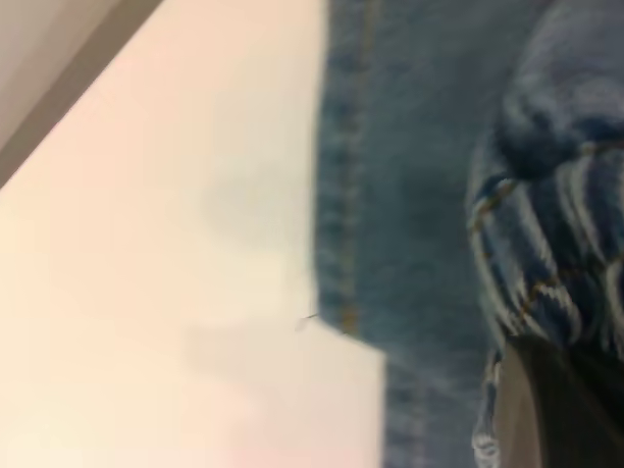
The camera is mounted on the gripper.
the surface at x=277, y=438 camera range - 0.303 m
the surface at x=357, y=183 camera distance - 0.238 m
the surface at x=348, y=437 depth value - 0.286 m
